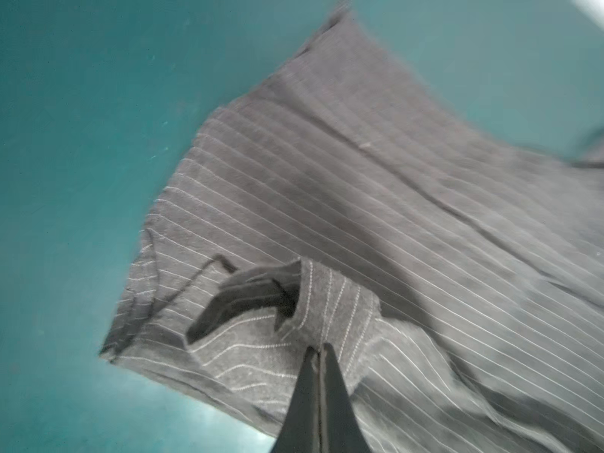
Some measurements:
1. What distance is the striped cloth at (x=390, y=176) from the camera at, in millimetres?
223mm.
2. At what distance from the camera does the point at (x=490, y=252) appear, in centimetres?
23.2cm.
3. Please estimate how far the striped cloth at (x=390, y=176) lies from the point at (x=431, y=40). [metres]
0.123m.
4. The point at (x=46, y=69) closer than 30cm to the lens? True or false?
True.
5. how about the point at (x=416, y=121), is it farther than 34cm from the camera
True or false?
False.
